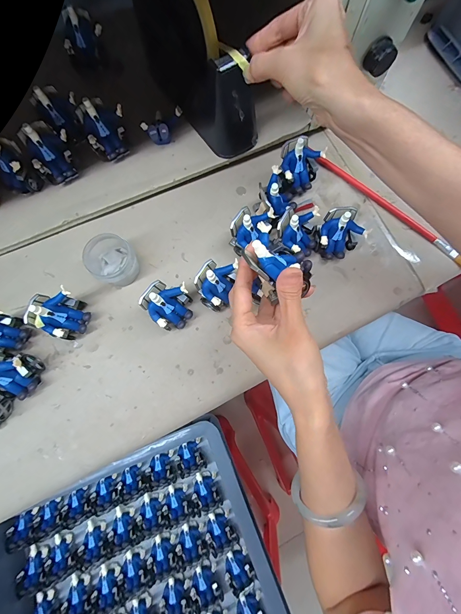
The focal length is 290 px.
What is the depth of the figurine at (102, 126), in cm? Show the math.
Edge pixels: (101, 101), (101, 159)
Real span ≈ 7.0 cm
Apparent span = 159 - 101 = 58 px
Distance from the camera = focal length · real span / apparent span = 290 · 7.0 / 58 = 35.0 cm
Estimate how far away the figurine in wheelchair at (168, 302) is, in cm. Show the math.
Edge pixels: (138, 301), (192, 301)
Real span ≈ 6.1 cm
Apparent span = 192 - 138 = 54 px
Distance from the camera = focal length · real span / apparent span = 290 · 6.1 / 54 = 32.8 cm
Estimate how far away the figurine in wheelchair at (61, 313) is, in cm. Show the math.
Edge pixels: (29, 301), (87, 325)
Real span ≈ 7.1 cm
Apparent span = √((87 - 29)² + (325 - 301)²) = 63 px
Distance from the camera = focal length · real span / apparent span = 290 · 7.1 / 63 = 32.7 cm
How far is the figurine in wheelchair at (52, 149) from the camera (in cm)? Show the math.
Edge pixels: (33, 122), (64, 184)
Real span ≈ 8.1 cm
Apparent span = √((64 - 33)² + (184 - 122)²) = 69 px
Distance from the camera = focal length · real span / apparent span = 290 · 8.1 / 69 = 34.0 cm
